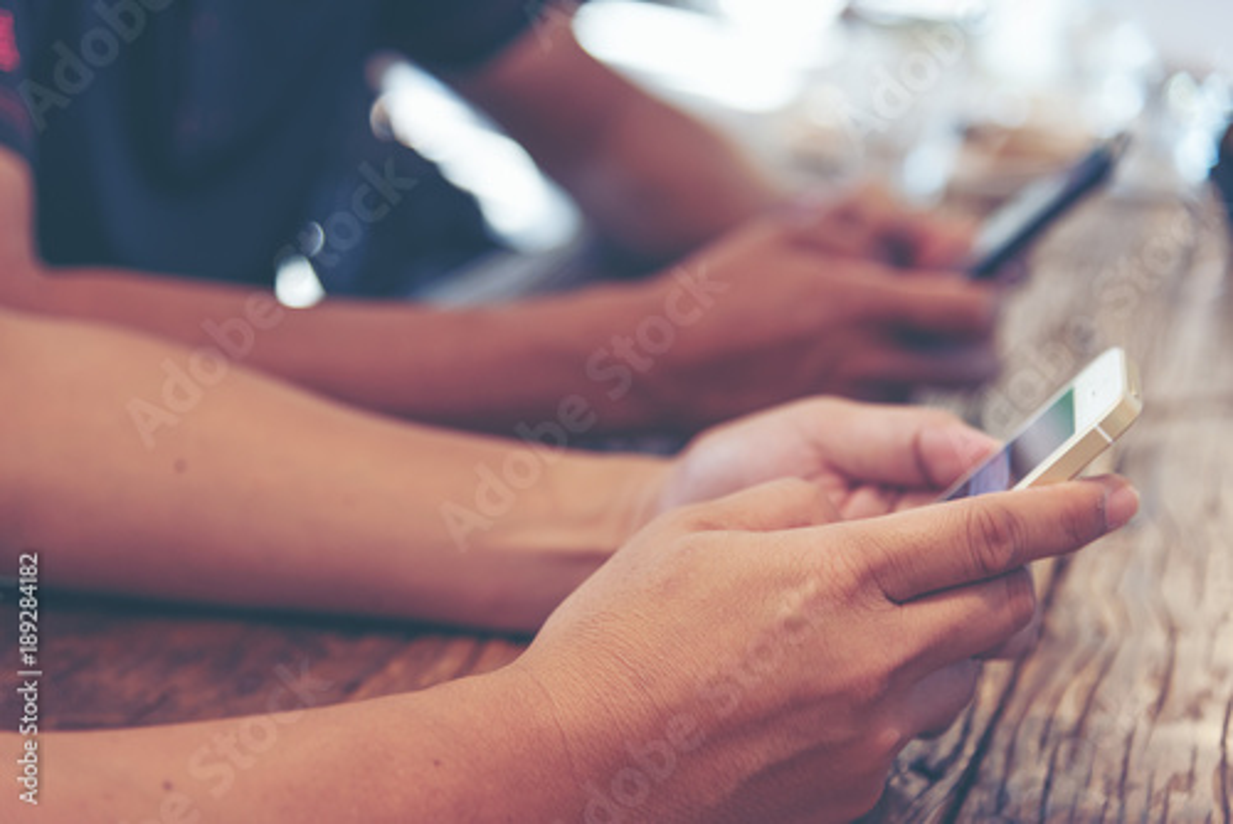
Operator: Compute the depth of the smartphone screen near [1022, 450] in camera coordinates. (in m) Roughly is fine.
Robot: 0.51 m from the camera.
